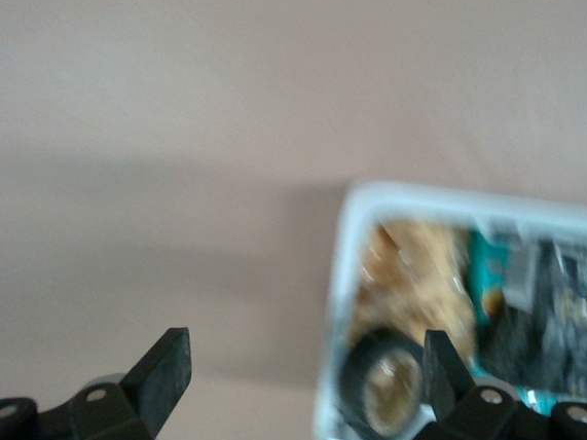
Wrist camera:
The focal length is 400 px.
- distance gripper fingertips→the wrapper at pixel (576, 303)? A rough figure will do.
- 12 centimetres
